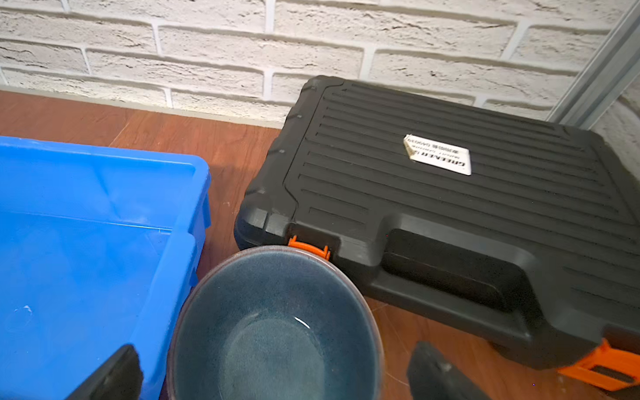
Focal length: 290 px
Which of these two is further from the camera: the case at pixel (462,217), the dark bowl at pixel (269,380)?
The case is more distant.
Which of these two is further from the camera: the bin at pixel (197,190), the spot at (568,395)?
The spot at (568,395) is more distant.
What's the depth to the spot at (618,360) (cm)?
That's 24.2 centimeters.
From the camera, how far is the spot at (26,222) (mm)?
275 millimeters, roughly.
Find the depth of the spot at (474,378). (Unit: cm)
Approximately 27.2 centimeters.
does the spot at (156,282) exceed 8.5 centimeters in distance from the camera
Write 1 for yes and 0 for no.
1
